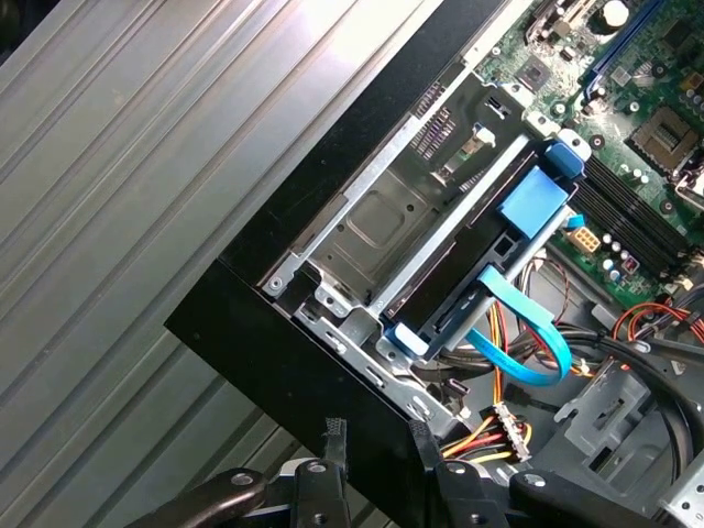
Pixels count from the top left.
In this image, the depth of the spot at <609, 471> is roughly 32.8 centimeters.
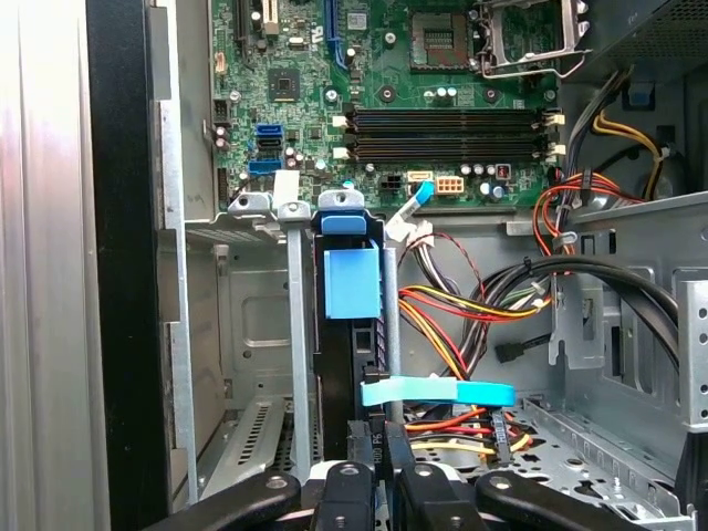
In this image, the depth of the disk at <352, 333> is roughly 16.9 centimeters.
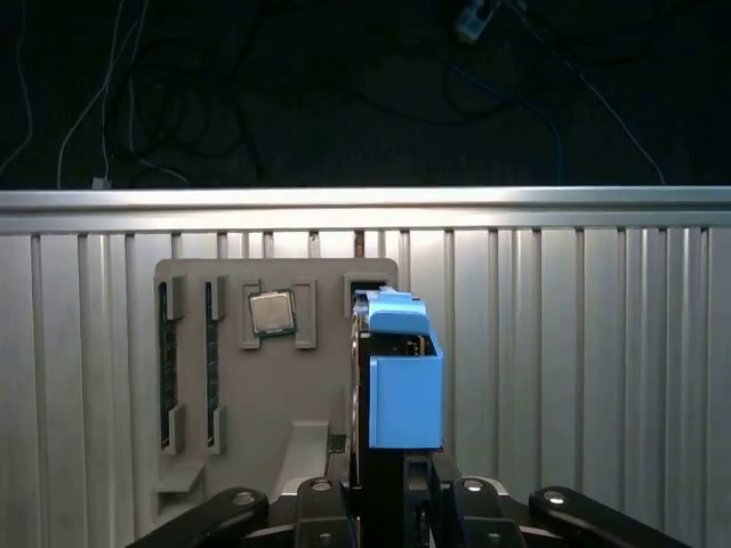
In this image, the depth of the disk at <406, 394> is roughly 11.4 centimeters.
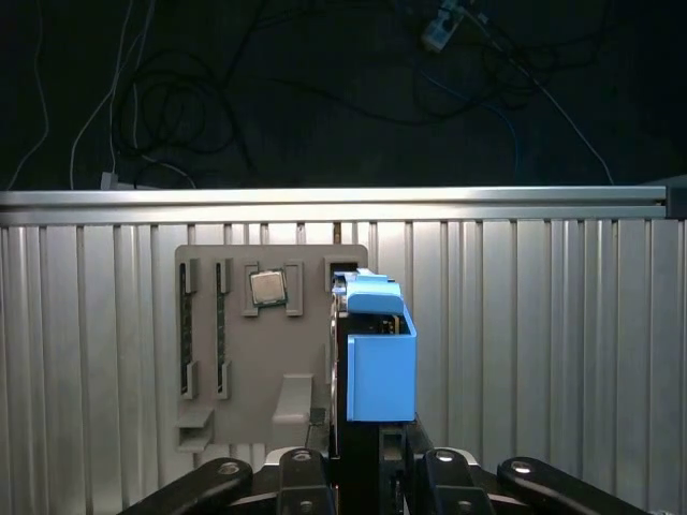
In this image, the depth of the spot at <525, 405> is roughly 48.4 centimeters.
